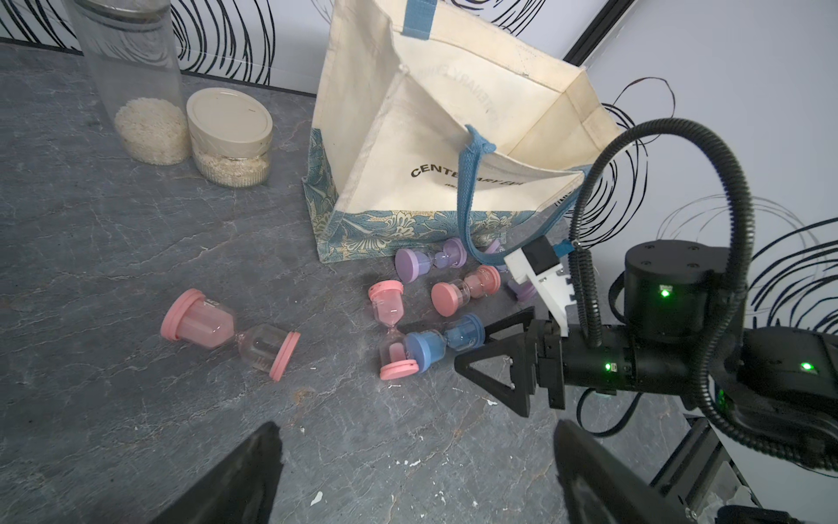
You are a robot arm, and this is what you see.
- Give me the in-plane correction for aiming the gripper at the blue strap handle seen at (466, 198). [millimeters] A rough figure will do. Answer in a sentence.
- Shift 47mm right and 16mm up.
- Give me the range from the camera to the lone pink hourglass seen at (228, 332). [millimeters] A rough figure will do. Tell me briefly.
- Somewhere near 267mm.
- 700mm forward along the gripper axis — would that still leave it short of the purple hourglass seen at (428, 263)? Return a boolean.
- false
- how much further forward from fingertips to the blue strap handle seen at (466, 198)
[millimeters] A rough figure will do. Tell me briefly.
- 206mm in the pointing direction.
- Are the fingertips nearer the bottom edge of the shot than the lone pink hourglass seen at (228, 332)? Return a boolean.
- True.
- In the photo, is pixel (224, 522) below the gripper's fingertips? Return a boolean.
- True.
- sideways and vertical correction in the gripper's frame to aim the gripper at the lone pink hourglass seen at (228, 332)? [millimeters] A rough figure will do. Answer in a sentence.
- Go 171mm left and 85mm down.
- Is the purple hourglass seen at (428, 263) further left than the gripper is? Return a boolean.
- false
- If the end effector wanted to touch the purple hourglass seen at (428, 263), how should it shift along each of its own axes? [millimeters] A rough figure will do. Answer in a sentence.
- It's 18mm right, 93mm down and 299mm forward.
